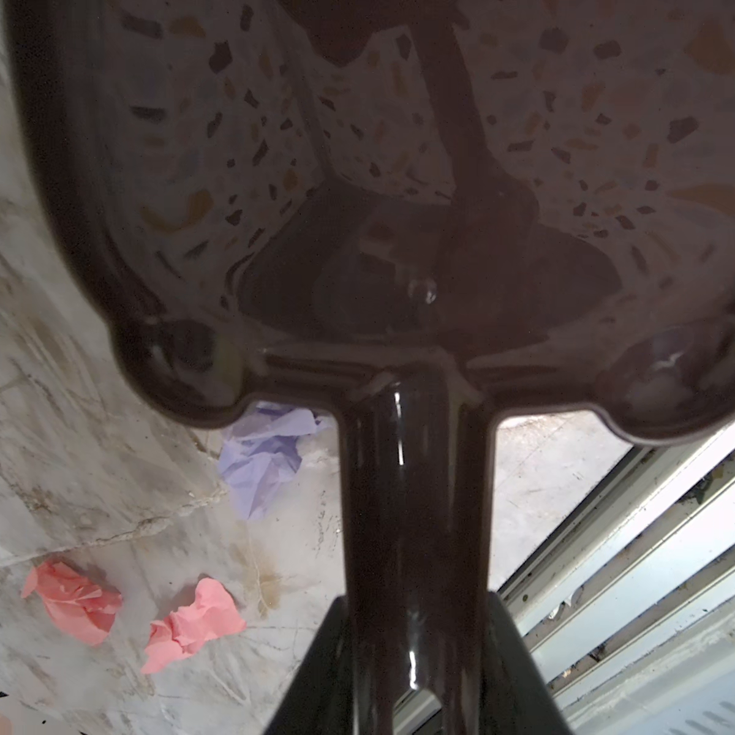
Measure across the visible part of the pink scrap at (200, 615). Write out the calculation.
Physical size ~ 6.0 cm
Endpoints: (149, 641), (233, 599)
Size in pixels = sqrt((233 - 149)**2 + (641 - 599)**2) = 94 px
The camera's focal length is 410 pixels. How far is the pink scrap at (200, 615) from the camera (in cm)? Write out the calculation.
Distance = focal length * physical size / size in pixels = 410 * 6.0 / 94 = 26.2 cm
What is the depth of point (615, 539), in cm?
17.2
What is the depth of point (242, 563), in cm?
23.2
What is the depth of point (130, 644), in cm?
30.8
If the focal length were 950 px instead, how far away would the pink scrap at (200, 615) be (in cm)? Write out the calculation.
Distance = focal length * physical size / size in pixels = 950 * 6.0 / 94 = 60.6 cm
